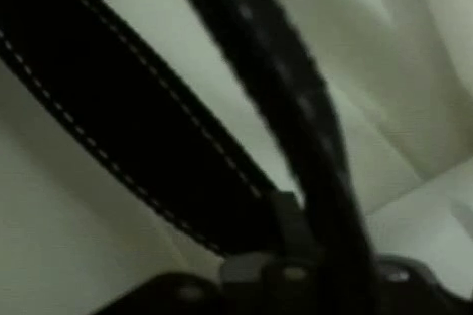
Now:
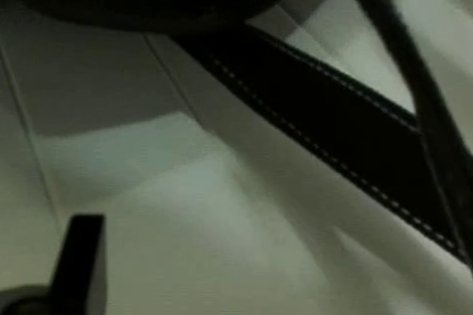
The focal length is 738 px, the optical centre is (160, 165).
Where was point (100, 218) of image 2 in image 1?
on the gripper
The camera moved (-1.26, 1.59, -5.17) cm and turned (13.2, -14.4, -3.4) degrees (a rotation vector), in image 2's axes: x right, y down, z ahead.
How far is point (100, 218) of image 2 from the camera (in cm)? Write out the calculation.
Same point in image 1: it moves with the camera, so can't triangulate
Depth by eye ≈ 14.9 cm
